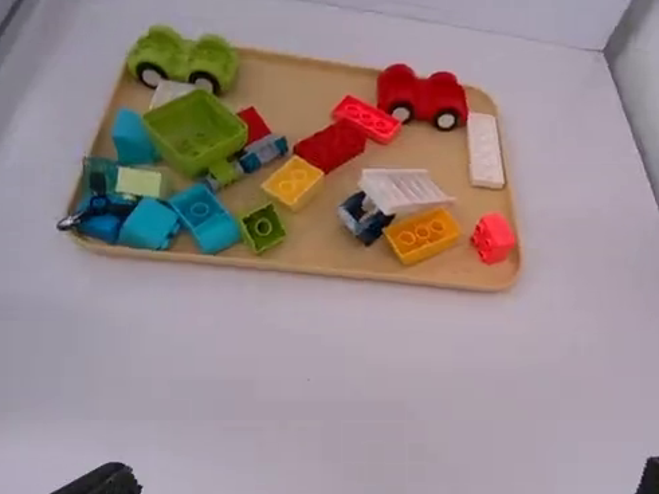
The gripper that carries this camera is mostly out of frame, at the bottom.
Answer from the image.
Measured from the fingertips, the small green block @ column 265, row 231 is 35.9 cm away.
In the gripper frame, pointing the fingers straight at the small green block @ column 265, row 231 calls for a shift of 10.1 cm left and 6.6 cm down.
